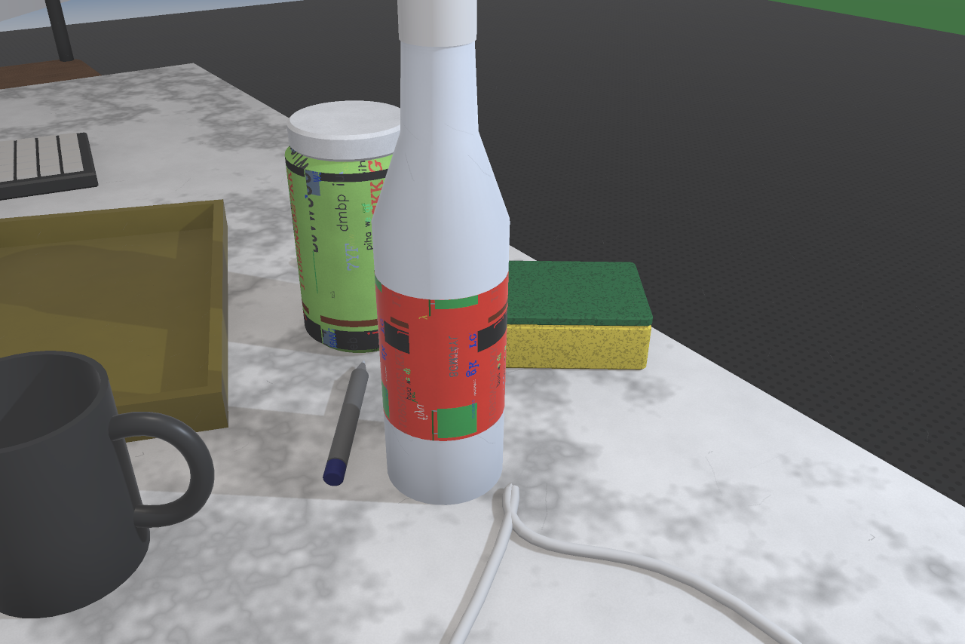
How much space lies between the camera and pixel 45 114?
93.8 cm

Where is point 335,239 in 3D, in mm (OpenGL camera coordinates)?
(-85, 47, -470)

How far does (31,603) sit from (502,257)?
24.1 centimetres

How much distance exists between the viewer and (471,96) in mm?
320

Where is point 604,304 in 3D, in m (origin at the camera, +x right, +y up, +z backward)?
(0.074, 0.011, -0.496)

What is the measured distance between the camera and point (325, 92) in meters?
3.227

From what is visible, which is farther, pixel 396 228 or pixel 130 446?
pixel 130 446

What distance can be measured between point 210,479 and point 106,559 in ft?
0.173

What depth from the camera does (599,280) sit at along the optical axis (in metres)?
0.522

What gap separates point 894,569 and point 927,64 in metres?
4.041

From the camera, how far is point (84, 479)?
1.060ft

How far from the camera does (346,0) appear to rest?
4.978m

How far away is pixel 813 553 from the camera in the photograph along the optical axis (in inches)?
14.79

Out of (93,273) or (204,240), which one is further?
(204,240)

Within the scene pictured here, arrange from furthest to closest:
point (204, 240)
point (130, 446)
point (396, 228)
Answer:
point (204, 240) → point (130, 446) → point (396, 228)

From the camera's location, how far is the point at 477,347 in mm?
359

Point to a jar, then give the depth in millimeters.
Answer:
(338, 214), 461 millimeters

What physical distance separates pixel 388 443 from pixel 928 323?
166.8 cm
